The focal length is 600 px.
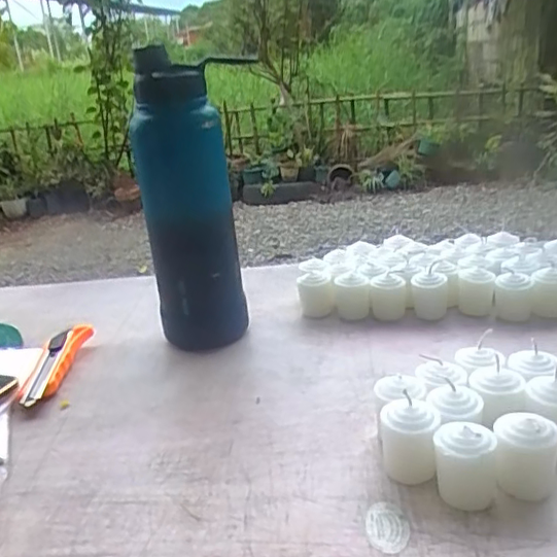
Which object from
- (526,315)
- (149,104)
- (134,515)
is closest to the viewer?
(134,515)

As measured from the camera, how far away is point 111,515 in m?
0.398

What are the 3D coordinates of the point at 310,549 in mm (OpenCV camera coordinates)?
(19, 162, 357)

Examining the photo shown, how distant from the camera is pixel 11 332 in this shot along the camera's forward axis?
0.702 meters

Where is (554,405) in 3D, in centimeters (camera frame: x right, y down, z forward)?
(18.3, 8.4, 39.8)

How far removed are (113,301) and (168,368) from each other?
24.1cm

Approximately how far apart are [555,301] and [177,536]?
0.441 meters

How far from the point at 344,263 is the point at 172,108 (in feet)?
0.891

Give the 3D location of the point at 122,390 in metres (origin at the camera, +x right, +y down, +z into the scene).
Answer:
(-0.145, 0.104, 0.550)

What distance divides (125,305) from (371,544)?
1.641 feet

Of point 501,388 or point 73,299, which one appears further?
point 73,299

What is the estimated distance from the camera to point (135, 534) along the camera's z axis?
380mm

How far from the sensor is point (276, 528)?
37.6 cm

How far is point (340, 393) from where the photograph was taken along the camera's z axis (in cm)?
51.6

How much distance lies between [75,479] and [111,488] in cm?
3.2

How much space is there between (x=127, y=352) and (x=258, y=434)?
219 millimetres

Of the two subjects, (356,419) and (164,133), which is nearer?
(356,419)

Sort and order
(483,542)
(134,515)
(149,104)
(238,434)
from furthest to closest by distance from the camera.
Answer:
(149,104), (238,434), (134,515), (483,542)

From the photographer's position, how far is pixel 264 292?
75.5 centimetres

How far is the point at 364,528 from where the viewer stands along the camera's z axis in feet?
1.209

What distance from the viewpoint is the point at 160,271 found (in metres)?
0.607

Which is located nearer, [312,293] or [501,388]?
[501,388]

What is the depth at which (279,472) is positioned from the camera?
422 millimetres
